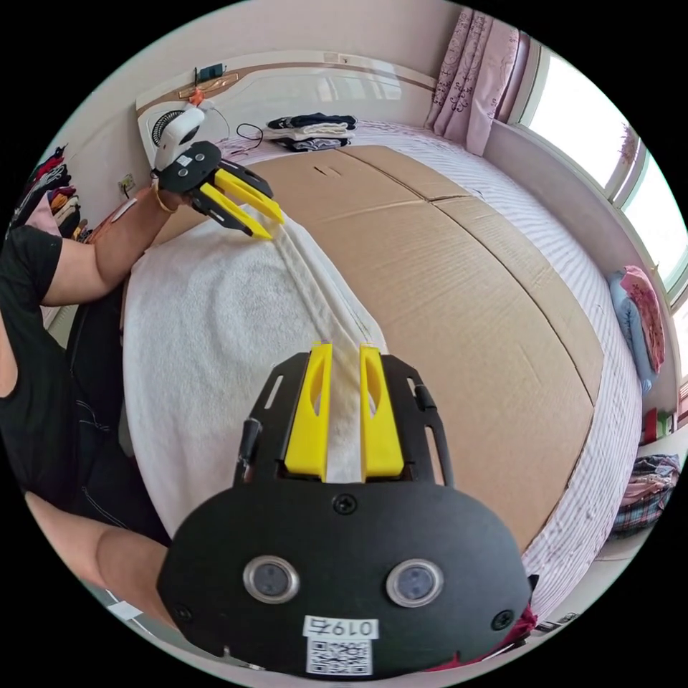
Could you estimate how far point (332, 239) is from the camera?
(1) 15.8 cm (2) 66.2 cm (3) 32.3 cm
3
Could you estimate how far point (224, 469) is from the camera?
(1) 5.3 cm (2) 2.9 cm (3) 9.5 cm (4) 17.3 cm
4
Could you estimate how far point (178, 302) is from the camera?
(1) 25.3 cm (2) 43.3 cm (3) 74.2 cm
1
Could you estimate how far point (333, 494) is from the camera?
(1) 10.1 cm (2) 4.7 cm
2
